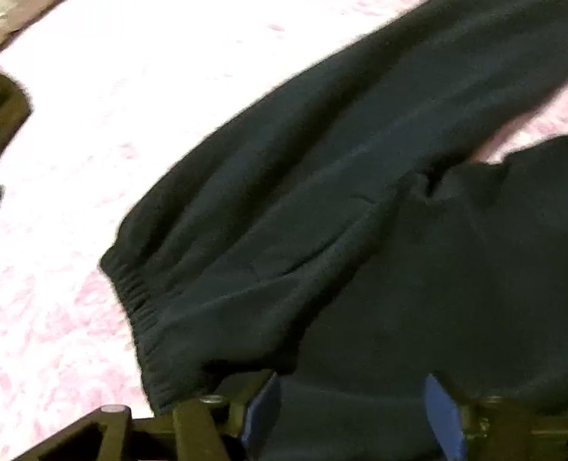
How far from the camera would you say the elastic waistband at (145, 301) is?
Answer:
34.0 cm
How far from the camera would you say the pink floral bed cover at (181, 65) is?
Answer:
49.8 cm
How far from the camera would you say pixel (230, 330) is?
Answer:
28.8 cm
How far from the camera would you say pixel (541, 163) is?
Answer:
31.0 cm
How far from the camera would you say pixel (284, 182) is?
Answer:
36.8 cm
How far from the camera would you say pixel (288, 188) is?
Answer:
36.2 cm
